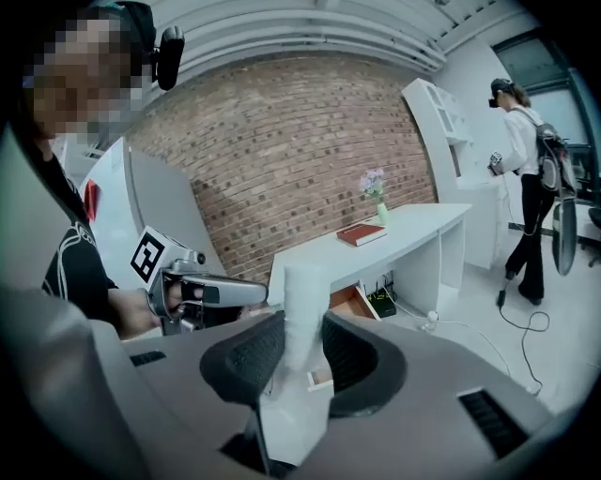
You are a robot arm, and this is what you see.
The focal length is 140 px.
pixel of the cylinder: (302, 314)
